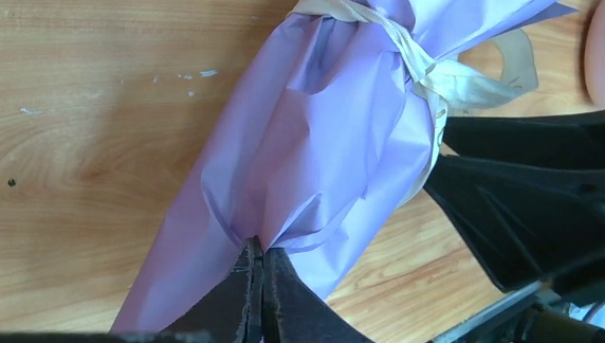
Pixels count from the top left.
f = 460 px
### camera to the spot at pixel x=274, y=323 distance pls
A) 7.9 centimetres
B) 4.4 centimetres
A

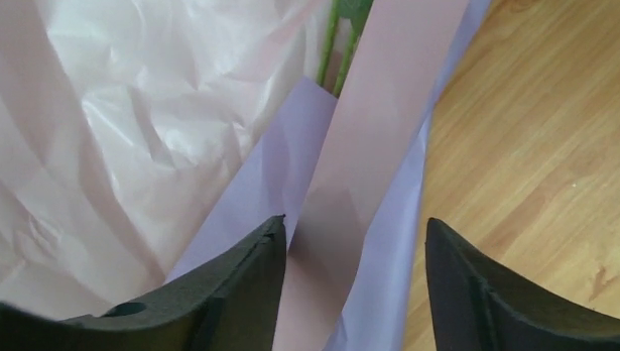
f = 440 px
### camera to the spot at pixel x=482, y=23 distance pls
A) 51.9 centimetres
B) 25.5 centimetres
B

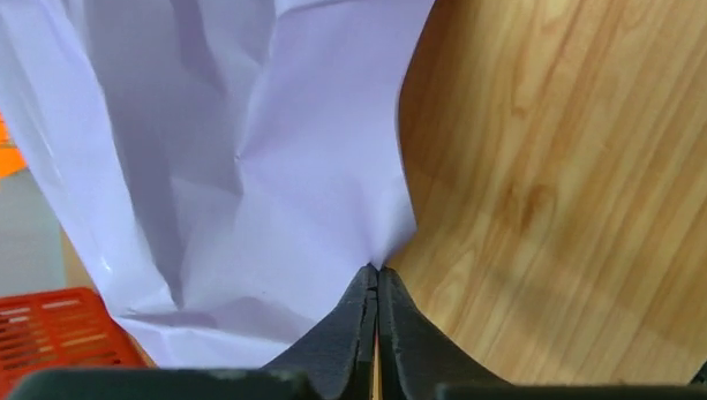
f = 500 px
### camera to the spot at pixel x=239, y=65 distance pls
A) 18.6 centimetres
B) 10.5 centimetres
A

